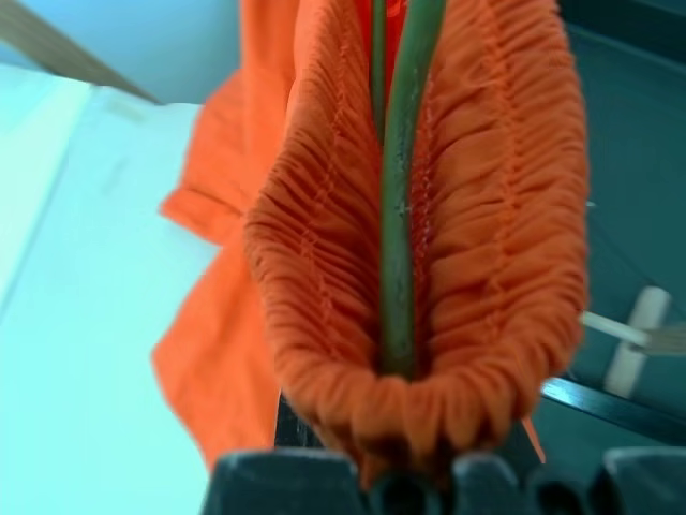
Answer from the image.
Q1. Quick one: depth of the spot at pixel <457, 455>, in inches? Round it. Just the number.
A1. 3

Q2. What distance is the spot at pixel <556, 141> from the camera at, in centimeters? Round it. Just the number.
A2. 9

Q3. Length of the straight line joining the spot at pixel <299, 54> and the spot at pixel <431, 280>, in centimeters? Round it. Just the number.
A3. 8

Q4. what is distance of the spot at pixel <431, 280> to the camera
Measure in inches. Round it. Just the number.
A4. 4

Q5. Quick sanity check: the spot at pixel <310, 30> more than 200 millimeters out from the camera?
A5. No.

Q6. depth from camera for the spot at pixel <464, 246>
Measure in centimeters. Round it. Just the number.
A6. 10

